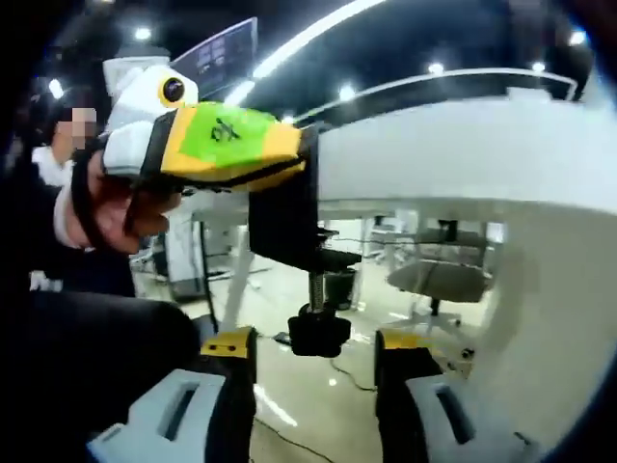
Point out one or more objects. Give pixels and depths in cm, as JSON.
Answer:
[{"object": "white desk", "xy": [463, 164], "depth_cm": 3.7}, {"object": "desk leg", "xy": [237, 282], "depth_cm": 66.0}, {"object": "black clamp fixture", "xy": [285, 220], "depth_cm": 8.1}]

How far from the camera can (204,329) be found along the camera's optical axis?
92.4cm

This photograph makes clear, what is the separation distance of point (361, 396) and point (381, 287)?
135.5cm

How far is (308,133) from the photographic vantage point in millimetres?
66

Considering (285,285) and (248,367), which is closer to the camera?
(248,367)

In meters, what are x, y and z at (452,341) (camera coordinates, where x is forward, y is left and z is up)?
(0.853, -0.767, -0.631)

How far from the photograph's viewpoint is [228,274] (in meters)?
2.19

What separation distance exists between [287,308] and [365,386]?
2.965 ft

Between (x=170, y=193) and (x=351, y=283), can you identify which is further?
(x=351, y=283)

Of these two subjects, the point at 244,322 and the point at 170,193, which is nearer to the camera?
the point at 170,193

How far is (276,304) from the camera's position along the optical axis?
1.52 m

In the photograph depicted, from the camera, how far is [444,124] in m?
0.04

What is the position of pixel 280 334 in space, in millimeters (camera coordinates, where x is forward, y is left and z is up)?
(1062, 223, -593)

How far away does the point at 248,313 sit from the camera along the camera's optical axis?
52.47 inches

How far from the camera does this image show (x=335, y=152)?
0.06 meters

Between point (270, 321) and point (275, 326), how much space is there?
0.08 m

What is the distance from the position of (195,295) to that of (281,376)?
110.7cm

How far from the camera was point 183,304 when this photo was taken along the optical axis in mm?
1284
